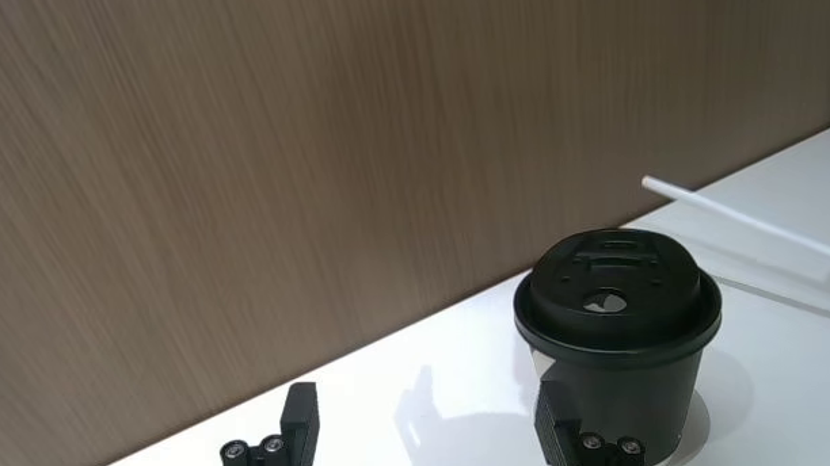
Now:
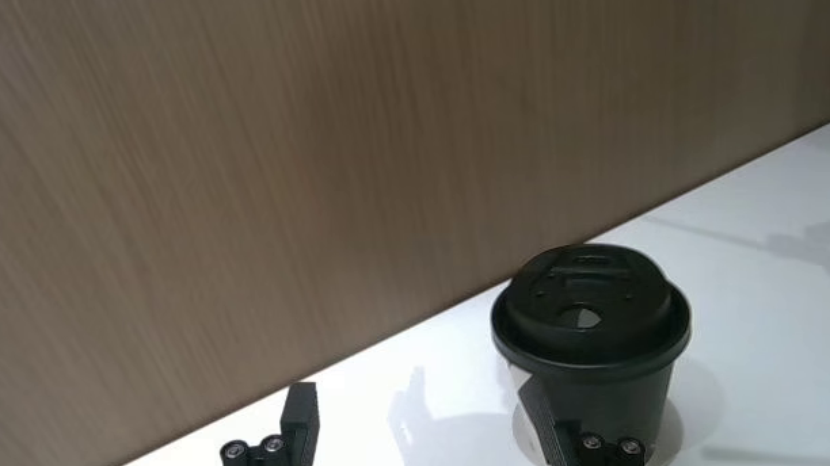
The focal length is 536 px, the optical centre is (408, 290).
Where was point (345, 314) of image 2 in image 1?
[365, 302]
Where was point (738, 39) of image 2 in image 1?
[772, 22]
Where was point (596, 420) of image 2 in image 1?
[617, 408]
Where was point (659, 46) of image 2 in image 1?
[689, 30]
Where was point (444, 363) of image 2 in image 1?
[464, 352]
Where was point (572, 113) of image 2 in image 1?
[598, 99]
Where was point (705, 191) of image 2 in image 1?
[735, 180]
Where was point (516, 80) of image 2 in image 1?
[540, 65]
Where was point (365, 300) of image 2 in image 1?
[385, 287]
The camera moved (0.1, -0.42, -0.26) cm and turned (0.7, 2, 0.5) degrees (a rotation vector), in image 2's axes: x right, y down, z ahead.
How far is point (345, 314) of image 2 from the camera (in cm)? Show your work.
In image 1: (365, 302)
Lens distortion: small
With the camera's turn undone = (365, 302) rotated by (-0.7, -2, -0.5) degrees = (346, 309)
Shift in y = 309 - 314 = -5 px, too small to triangulate
Depth ≈ 40.7 cm
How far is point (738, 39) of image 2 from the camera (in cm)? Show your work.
In image 1: (772, 22)
Lens distortion: small
With the camera's turn undone = (772, 22) rotated by (-0.7, -2, -0.5) degrees = (741, 33)
Shift in y = 33 - 39 = -6 px, too small to triangulate
Depth ≈ 51.0 cm
